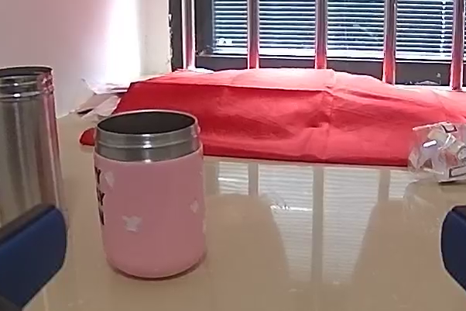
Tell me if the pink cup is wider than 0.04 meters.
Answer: Yes
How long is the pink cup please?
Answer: Around 0.132 meters
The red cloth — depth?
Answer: Around 0.826 meters
